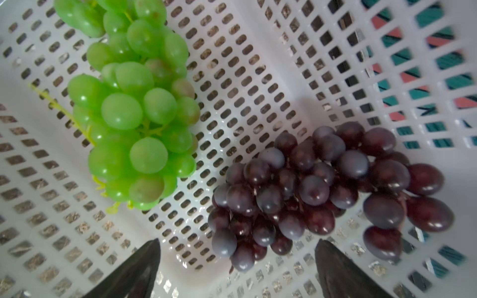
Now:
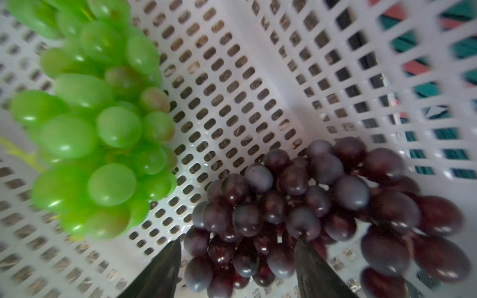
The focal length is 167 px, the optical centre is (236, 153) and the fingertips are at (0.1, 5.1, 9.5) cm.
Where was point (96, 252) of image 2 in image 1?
[119, 232]
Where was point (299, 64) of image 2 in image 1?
[306, 60]
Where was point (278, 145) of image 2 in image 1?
[286, 132]
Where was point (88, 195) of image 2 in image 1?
[131, 164]
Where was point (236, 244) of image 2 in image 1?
[253, 218]
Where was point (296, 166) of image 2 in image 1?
[304, 146]
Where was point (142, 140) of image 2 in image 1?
[174, 121]
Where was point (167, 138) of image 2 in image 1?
[193, 121]
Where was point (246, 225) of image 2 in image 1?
[263, 198]
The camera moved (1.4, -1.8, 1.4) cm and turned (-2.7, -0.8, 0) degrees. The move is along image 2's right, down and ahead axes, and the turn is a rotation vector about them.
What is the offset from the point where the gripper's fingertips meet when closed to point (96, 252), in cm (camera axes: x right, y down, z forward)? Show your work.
Match in image 1: (119, 232)
Lens distortion: small
Corrected for the turn = (119, 232) rotated by (2.7, 0.8, 0) degrees = (125, 222)
Shift in y = 222 - 252 = -30 px
Pixels from centre = 222 - 153 = 69 px
Depth = (focal length * move down - pixels from centre * move ahead) / shift = (167 * (-1.8) - 69 * 1.4) / (-30) = (-300.6 - 96.6) / (-30) = -397.2 / (-30) = 13.2 cm
Right of the camera: about -11.1 cm
Down from the camera: about 7.3 cm
Offset = (right, down, depth) - fingertips = (-11.1, 7.3, 13.2) - (0.1, 5.1, 9.5) = (-11.2, 2.2, 3.7) cm
Would the fingertips close on that exact spot? no
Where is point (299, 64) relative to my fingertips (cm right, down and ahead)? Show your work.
Match in image 1: (306, 60)
Lens distortion: small, but non-square pixels can throw off triangulation
Depth: about 11.4 cm
Right of the camera: about 4.3 cm
Down from the camera: about -5.6 cm
Offset = (right, down, depth) - fingertips = (4.3, -5.6, 11.4) - (0.1, 5.1, 9.5) = (4.2, -10.7, 1.9) cm
Would the fingertips close on that exact spot? no
